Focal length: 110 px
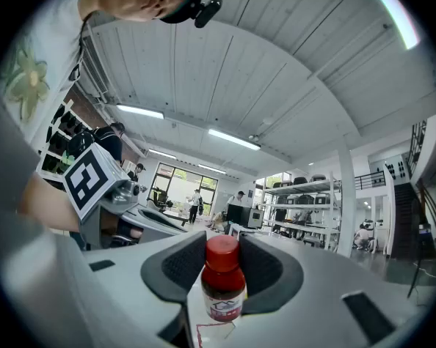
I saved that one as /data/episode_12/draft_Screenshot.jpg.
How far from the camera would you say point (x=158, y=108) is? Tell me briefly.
About 2.30 meters from the camera.
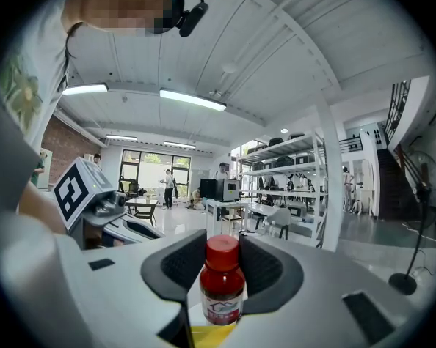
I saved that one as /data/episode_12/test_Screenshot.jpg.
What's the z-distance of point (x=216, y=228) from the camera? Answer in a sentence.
The depth is 2.63 meters.
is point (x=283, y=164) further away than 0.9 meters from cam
Yes
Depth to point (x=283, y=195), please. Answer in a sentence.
It's roughly 1.65 meters from the lens.
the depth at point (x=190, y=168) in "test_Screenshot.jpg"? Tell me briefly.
Looks like 5.60 meters.
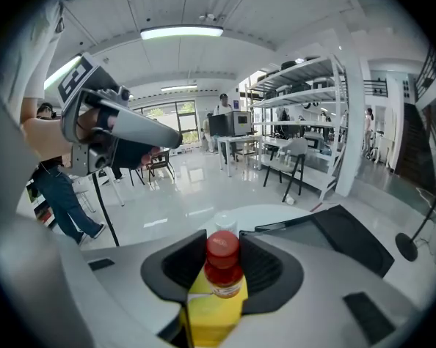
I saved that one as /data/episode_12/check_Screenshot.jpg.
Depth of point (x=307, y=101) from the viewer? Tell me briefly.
1.51 meters from the camera.
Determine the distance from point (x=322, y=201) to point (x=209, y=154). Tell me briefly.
~3.79 meters
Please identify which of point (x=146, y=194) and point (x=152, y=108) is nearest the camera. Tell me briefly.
Point (x=146, y=194), by the look of it.
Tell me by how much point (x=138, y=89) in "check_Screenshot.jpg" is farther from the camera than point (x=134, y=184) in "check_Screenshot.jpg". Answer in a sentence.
My estimate is 0.65 meters.
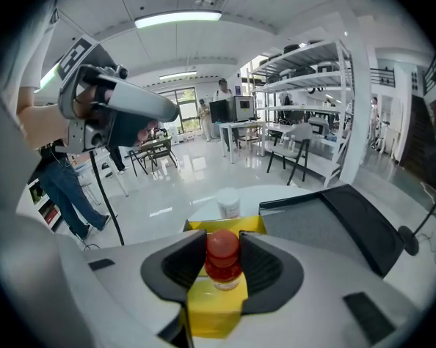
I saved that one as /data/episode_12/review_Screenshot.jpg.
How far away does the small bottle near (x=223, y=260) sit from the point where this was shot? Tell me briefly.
Looks like 0.08 meters.
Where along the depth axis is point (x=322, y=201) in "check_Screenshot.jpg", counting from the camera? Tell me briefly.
Roughly 1.20 meters from the viewpoint.
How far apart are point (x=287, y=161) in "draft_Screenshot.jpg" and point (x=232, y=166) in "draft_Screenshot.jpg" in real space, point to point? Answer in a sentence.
The distance is about 2.26 meters.
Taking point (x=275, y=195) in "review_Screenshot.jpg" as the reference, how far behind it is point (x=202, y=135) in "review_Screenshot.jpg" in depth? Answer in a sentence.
It's 4.96 meters deeper.
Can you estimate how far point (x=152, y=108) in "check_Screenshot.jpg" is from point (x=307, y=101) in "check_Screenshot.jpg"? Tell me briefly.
Around 5.86 meters.
